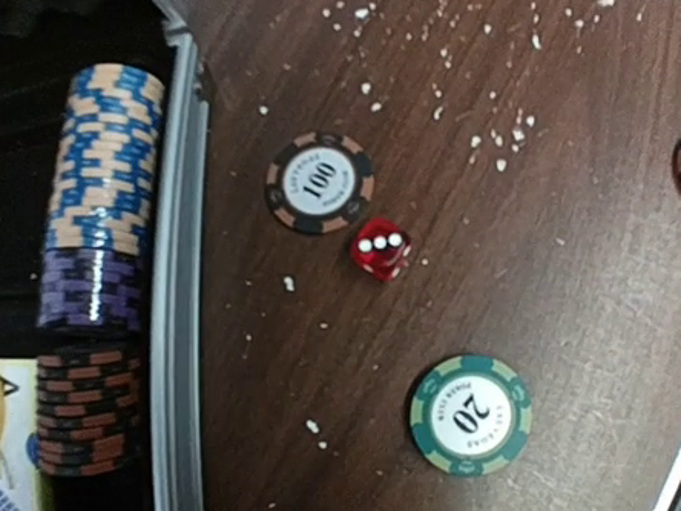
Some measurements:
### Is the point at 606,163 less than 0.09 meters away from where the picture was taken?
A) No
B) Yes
A)

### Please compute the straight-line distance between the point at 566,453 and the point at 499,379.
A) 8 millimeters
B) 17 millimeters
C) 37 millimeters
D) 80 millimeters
C)

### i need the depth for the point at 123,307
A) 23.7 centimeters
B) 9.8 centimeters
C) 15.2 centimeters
C)

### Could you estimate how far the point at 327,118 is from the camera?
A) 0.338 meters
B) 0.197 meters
B)

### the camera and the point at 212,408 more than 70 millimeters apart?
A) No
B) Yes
B)

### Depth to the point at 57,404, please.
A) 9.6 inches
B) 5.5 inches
B)

